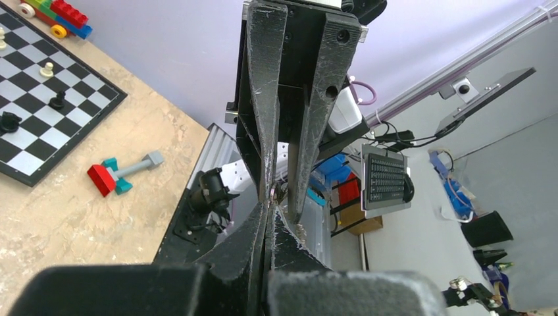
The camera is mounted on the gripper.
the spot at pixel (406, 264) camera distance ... 2.50 m
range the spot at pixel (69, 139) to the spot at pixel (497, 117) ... 3.13 m
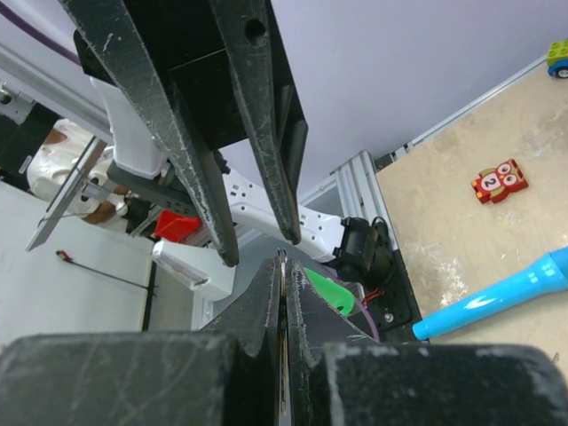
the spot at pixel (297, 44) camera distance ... 0.67 m
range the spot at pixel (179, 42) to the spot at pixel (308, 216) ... 0.41 m
